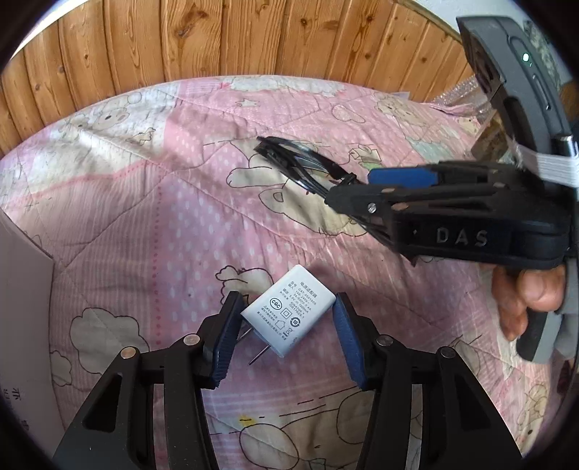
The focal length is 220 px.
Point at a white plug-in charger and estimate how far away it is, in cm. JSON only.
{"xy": [288, 309], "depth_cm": 10.5}
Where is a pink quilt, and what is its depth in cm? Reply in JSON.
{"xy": [157, 211], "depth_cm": 14.1}
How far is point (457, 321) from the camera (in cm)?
13.2
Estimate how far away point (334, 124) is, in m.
0.231
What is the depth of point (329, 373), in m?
0.108
